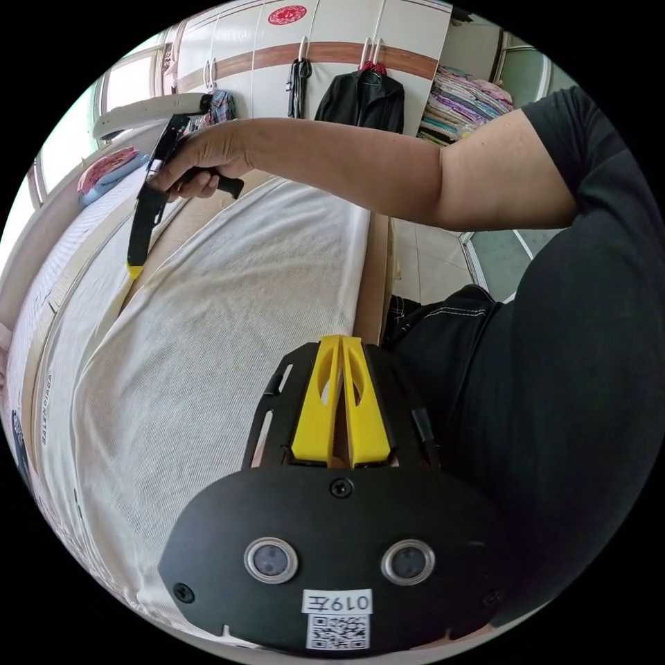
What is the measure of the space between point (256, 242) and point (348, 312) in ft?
0.707

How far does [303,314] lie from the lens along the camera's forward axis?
266mm

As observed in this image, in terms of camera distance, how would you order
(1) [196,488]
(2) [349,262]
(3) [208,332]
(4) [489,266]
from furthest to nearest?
1. (4) [489,266]
2. (2) [349,262]
3. (3) [208,332]
4. (1) [196,488]

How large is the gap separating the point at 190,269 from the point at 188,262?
0.022 meters

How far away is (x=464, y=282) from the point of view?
155.8 centimetres

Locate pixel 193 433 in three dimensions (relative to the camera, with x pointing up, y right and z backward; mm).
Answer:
(-113, -166, -177)

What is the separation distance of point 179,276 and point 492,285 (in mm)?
2033

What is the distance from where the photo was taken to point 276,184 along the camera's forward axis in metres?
0.415

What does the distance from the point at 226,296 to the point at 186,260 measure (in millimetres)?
140

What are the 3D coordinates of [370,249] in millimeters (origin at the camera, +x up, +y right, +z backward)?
(172, 70, -356)

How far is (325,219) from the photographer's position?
1.222 feet

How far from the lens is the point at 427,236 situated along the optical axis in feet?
5.780

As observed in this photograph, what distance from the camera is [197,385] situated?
0.202 meters

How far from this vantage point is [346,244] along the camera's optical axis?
0.344 meters

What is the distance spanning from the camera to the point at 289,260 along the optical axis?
1.007 feet

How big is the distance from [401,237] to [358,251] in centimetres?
166.7

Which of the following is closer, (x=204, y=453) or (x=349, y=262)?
(x=204, y=453)

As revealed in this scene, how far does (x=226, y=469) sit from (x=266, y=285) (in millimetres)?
250

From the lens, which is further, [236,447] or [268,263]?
[268,263]

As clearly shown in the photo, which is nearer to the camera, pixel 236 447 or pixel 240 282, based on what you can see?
pixel 236 447

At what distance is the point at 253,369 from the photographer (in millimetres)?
224

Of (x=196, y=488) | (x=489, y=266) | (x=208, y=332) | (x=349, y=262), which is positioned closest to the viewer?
(x=196, y=488)

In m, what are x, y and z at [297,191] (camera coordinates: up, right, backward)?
(0.374, -0.095, -0.413)
